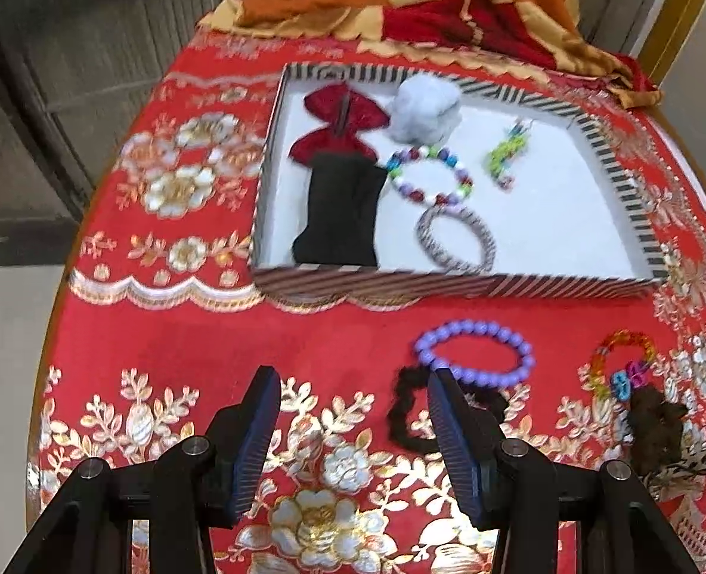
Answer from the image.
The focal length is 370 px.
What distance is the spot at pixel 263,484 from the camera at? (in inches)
7.1
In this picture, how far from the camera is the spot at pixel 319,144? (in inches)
10.9
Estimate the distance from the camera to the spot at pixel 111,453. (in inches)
6.9
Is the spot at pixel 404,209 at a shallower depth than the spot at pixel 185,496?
nope
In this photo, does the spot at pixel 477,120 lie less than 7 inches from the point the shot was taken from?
nope
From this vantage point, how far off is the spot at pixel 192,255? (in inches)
9.5
